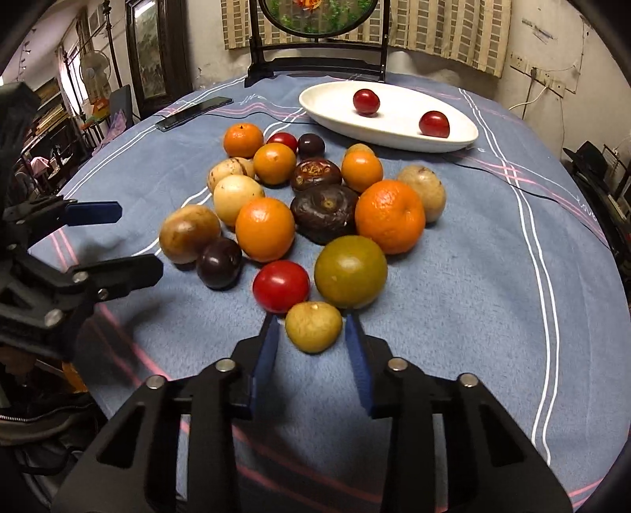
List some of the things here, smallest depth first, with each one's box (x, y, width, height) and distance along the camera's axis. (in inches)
1. pale yellow fruit: [285, 302, 57, 52], 4.2 in
2. green round fruit: [314, 235, 74, 73], 4.4 in
3. red cherry tomato: [252, 260, 58, 53], 4.7 in
4. brown round fruit: [196, 237, 47, 53], 5.2 in
5. brown round fruit: [159, 205, 62, 59], 5.3 in
6. pale yellow fruit: [397, 165, 49, 58], 5.7 in
7. pale yellow fruit: [213, 175, 52, 53], 6.0 in
8. brown round fruit: [290, 184, 68, 61], 6.0 in
9. pale yellow fruit: [207, 157, 48, 35], 6.8 in
10. brown round fruit: [291, 157, 51, 35], 7.3 in
11. brown round fruit: [254, 142, 43, 43], 7.4 in
12. red cherry tomato: [267, 132, 31, 21], 8.6 in
13. brown round fruit: [298, 133, 27, 26], 8.7 in
14. red cherry tomato: [419, 111, 31, 27], 9.2 in
15. red cherry tomato: [353, 88, 27, 27], 10.8 in
16. white oval plate: [299, 81, 180, 72], 11.1 in
17. black smartphone: [156, 97, 77, 35], 14.0 in

